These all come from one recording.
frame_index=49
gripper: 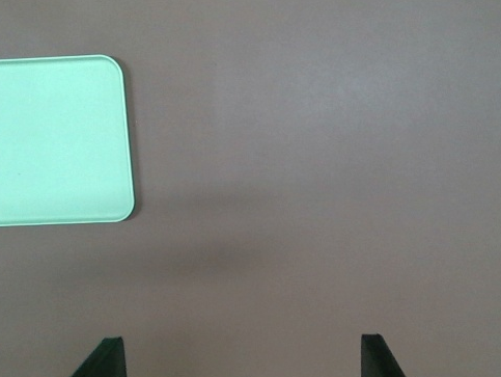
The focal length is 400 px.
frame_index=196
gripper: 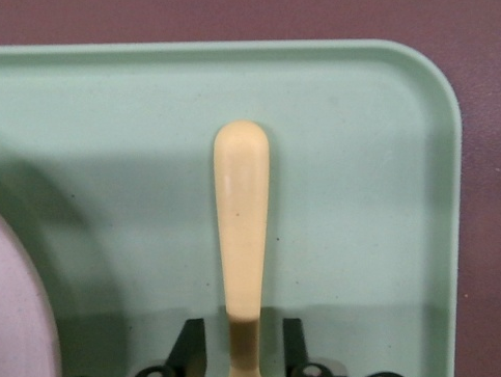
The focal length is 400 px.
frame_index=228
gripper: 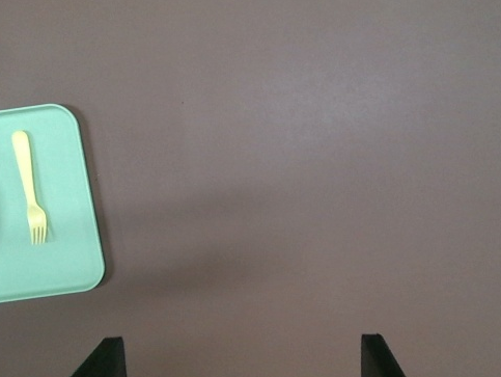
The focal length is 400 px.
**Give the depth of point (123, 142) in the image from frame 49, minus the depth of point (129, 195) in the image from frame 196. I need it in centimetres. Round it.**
49 centimeters

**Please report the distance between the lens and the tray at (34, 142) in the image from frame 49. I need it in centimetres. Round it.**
67 centimeters

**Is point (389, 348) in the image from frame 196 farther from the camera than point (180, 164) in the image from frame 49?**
no

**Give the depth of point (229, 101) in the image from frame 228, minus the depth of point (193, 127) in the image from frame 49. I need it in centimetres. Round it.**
-10 centimeters

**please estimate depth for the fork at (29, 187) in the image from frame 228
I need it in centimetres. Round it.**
57 centimeters

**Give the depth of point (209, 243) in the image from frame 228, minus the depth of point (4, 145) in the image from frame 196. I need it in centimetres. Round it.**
41 centimeters

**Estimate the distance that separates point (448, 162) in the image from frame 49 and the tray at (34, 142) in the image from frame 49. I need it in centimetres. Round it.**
67 centimeters

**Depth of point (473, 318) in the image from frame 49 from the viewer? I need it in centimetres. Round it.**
66 centimeters

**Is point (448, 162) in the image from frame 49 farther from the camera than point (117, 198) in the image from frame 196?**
yes

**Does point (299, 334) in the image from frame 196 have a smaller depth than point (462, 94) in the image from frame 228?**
yes

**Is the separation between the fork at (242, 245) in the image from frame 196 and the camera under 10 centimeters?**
no

